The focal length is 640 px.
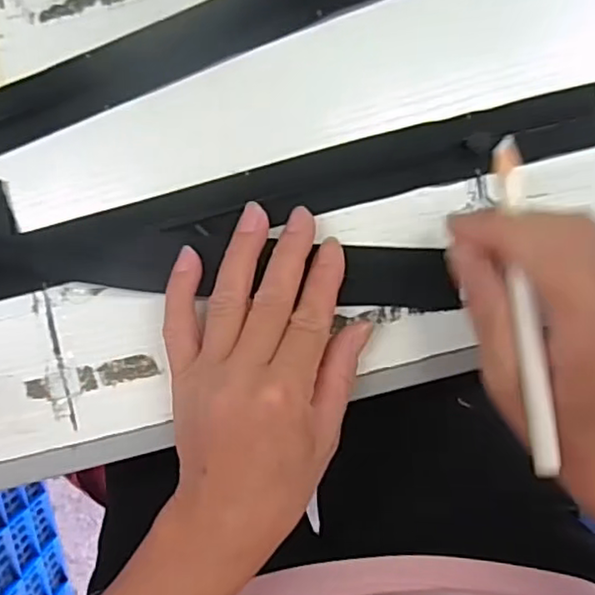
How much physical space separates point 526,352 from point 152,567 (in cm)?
20.0

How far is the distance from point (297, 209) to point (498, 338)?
0.370ft

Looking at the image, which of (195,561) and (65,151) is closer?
(195,561)

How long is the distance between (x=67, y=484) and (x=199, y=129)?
88.2cm

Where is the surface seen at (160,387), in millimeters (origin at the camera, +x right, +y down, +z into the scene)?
(-73, 48, 326)

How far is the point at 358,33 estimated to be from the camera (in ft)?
1.108

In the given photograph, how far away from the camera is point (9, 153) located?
0.321 meters

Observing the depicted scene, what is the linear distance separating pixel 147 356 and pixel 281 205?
103mm

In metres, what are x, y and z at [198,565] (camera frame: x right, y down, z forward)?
(-0.047, 0.127, 0.287)

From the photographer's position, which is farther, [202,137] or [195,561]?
[202,137]

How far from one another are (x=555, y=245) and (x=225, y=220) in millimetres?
148

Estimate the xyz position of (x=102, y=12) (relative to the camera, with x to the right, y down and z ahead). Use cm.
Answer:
(-10.1, -14.3, 32.8)

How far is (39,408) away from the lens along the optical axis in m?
0.319

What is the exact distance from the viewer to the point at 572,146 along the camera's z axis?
34.3 centimetres

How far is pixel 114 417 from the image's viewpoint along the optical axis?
323mm

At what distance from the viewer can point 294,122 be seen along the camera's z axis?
0.333 metres

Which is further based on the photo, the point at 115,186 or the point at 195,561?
the point at 115,186

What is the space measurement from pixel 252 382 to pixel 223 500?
58 mm

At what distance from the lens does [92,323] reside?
1.062 ft

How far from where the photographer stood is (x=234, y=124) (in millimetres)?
328

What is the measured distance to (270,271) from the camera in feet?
1.009
